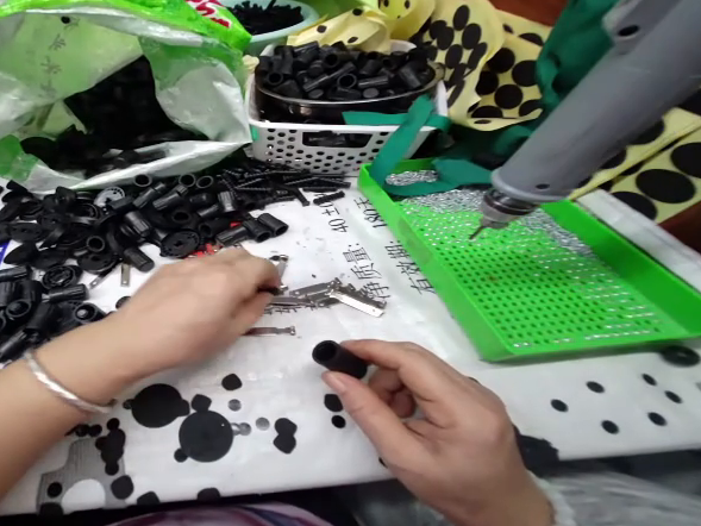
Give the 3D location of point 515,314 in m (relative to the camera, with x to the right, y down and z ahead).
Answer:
(0.111, 0.046, 0.352)

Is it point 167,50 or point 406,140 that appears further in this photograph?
point 406,140

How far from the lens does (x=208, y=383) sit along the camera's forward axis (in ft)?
0.87

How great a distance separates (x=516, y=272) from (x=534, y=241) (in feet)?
0.16

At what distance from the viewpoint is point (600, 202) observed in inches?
16.38

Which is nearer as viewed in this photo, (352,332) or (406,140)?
(352,332)

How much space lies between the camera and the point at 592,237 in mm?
406

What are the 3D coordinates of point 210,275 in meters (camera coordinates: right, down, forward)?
(-0.076, 0.011, 0.205)

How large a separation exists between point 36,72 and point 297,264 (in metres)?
0.31

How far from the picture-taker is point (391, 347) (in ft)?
0.80

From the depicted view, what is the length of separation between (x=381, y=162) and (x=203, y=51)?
20.1cm

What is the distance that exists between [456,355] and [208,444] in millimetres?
189

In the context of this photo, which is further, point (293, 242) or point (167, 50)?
point (293, 242)

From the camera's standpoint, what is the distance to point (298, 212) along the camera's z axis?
1.282 ft

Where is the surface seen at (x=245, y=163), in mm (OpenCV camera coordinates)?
(-102, -137, 369)

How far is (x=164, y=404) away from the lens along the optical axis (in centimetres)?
24.5

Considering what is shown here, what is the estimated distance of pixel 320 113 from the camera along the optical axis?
1.396 ft

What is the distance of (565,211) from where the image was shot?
1.386 feet

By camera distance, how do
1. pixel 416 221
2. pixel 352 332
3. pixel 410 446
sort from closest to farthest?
pixel 410 446 < pixel 352 332 < pixel 416 221

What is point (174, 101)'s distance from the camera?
0.998 ft

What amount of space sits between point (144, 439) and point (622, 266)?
0.39 metres

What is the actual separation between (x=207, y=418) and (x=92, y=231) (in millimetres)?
227

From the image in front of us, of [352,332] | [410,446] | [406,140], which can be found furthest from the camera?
[406,140]
